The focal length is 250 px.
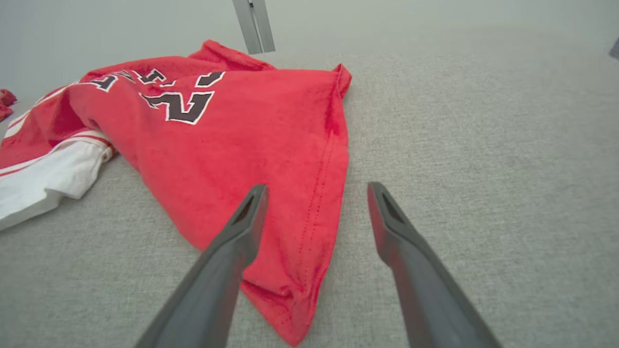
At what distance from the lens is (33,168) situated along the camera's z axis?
0.198m

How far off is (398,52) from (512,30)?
0.609 ft

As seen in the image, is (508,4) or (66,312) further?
(508,4)

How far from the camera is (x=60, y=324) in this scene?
0.141m

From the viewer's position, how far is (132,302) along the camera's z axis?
0.470ft

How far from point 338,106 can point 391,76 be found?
96mm

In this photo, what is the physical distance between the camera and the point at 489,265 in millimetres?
132

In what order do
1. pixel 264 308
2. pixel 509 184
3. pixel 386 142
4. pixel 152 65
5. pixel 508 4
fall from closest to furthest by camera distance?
pixel 264 308 < pixel 509 184 < pixel 386 142 < pixel 152 65 < pixel 508 4

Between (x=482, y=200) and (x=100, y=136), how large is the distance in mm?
305

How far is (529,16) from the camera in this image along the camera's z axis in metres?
0.595

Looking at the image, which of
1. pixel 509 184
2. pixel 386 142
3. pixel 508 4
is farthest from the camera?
pixel 508 4

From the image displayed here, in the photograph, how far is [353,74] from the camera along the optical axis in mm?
280

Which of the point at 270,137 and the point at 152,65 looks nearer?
the point at 270,137

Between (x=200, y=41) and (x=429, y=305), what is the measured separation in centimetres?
78.6

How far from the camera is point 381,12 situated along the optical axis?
23.88 inches

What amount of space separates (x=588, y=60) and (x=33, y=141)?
608 millimetres

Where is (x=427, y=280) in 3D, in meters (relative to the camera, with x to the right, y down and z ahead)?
(0.031, 0.028, 0.065)

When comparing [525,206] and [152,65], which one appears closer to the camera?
[525,206]

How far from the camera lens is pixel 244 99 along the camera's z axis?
21.9 centimetres

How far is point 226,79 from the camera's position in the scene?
0.806 ft

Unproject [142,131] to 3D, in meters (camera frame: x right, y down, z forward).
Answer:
(-0.134, -0.034, 0.199)

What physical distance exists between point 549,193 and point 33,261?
1.139 ft

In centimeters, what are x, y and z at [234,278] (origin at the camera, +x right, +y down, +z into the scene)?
(-2.2, 3.1, 7.4)
